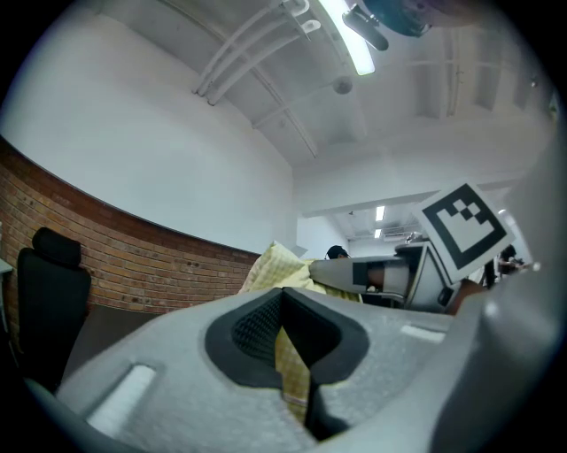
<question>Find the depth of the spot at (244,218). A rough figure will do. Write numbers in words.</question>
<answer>One hundred forty-two centimetres</answer>
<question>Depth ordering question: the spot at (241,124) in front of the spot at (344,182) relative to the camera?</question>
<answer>Yes</answer>
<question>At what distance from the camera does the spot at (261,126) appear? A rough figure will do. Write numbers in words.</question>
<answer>One hundred sixty-six centimetres</answer>
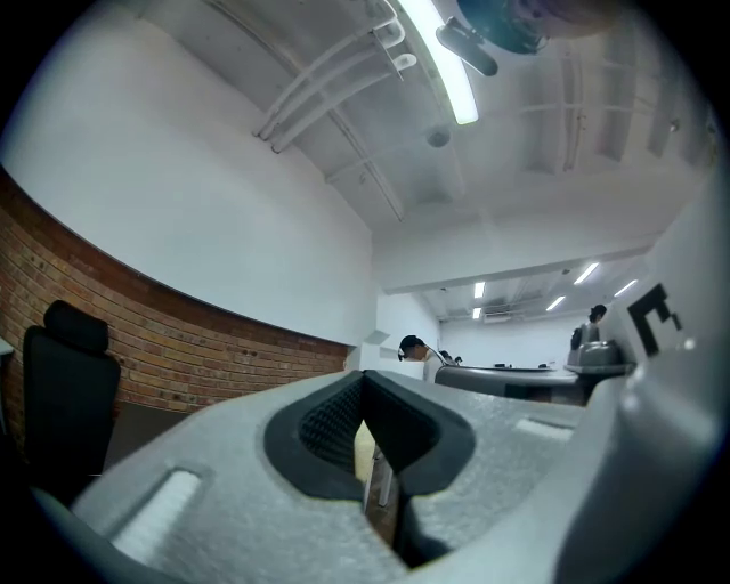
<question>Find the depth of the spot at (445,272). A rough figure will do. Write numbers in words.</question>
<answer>One hundred eighty-two centimetres</answer>
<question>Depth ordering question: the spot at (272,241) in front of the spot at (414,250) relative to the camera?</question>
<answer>Yes</answer>
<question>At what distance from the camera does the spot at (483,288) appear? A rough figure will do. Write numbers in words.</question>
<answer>Three hundred forty centimetres</answer>
